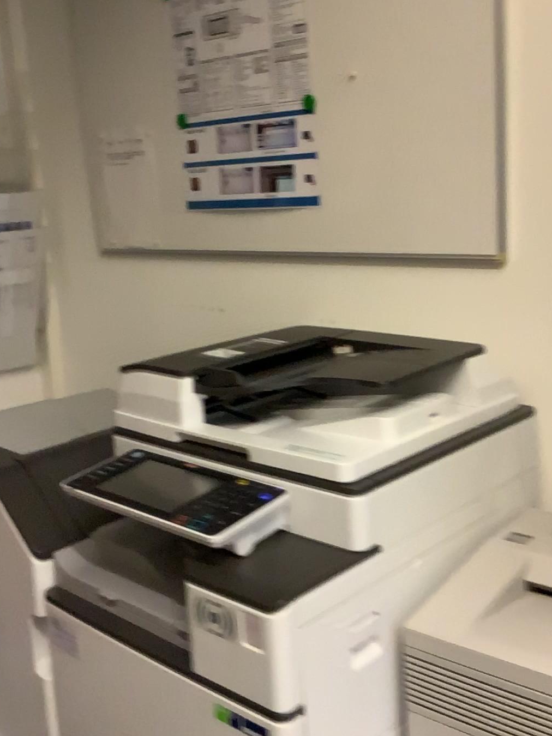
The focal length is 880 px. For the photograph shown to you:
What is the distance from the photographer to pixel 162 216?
6.99 feet

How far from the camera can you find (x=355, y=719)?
1.28 meters

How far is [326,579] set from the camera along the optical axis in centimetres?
119

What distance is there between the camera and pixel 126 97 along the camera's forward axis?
213cm

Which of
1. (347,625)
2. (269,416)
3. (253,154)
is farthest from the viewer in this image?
(253,154)

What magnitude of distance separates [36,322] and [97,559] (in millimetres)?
1171

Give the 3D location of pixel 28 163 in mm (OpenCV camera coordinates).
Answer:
(-698, -578, 2456)

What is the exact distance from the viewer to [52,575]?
1.54m

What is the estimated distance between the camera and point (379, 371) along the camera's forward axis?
1.49 meters

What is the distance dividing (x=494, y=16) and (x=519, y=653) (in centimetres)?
103

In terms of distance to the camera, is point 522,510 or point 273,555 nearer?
point 273,555

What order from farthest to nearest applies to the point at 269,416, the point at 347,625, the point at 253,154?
the point at 253,154
the point at 269,416
the point at 347,625

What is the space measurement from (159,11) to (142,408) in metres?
1.01

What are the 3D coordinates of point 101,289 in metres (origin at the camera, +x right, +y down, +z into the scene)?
(-0.47, -0.21, 2.38)

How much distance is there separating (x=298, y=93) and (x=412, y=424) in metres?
0.78

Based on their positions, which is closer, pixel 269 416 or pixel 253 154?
pixel 269 416

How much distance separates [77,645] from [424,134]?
3.57 feet

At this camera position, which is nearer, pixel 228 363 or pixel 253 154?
pixel 228 363

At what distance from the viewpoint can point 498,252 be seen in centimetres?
156

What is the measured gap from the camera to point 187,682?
4.15ft

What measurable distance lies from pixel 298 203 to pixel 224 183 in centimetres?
22

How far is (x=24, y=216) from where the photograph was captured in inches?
96.0

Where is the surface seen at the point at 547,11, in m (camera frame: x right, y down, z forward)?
(0.45, -0.59, 1.41)
